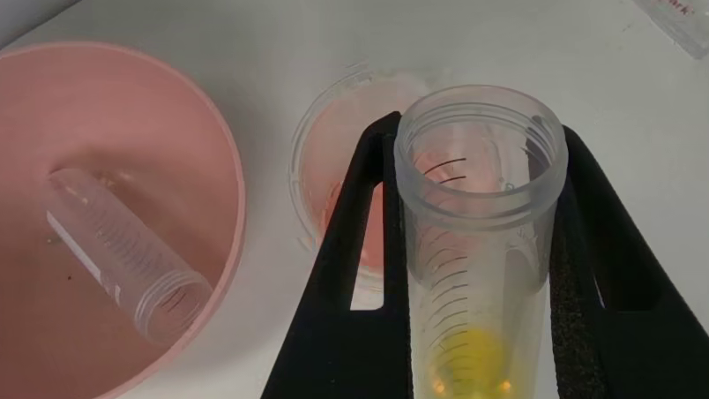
Checking: how far is the spot at pixel <168, 354> from my camera right now? Answer in a sentence.

The camera is 8.6 inches from the spot at pixel <168, 354>.

Between the spot at pixel <149, 288> and the spot at pixel <187, 34>, what's closest to the camera? Answer in a sentence.

The nearer one is the spot at pixel <149, 288>.

Straight-line distance, the spot at pixel <692, 68> to the spot at pixel <149, 288>? Tell me briefly.

Roughly 12.6 inches.

Need depth of the spot at pixel <692, 68> from the camera. Tell me briefly.

Maybe 12.6 inches.

Which has the lower depth value, the spot at pixel <294, 352> or the spot at pixel <248, 377>? Tell me briefly.

The spot at pixel <294, 352>, by the look of it.

Looking at this photo, what's the depth of the spot at pixel <202, 41>? Tell me briefly.

Approximately 13.3 inches.

